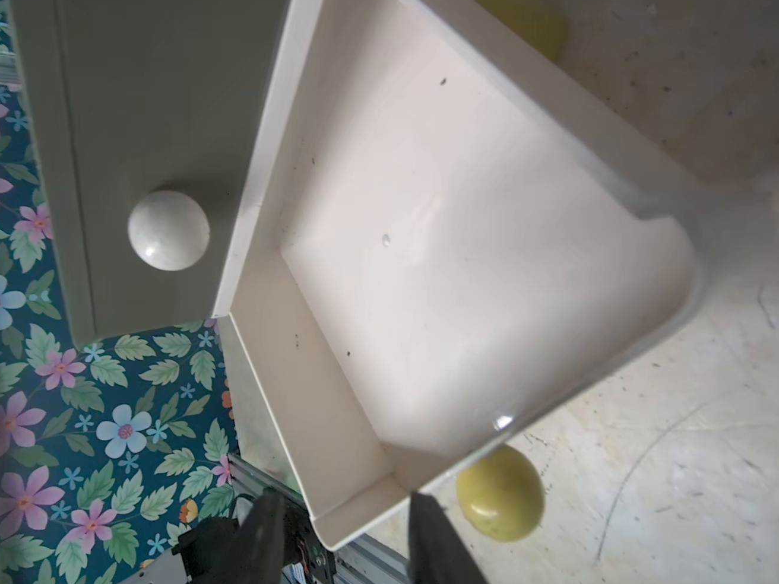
Input: Can you estimate how wide the yellow knob near (500, 483) actually is in centimetres? Reply in plain English.
Output: That'd be about 2.6 centimeters.
Input: Estimate the camera's range to the yellow knob near (500, 483). (in centimetres) Reply in plain English.
Output: The yellow knob near (500, 483) sits about 12.4 centimeters away.
Input: Can you estimate how far the white knob near (168, 227) is from the yellow knob near (500, 483) in centimetres? Reply in plain English.
Output: About 13.8 centimeters.
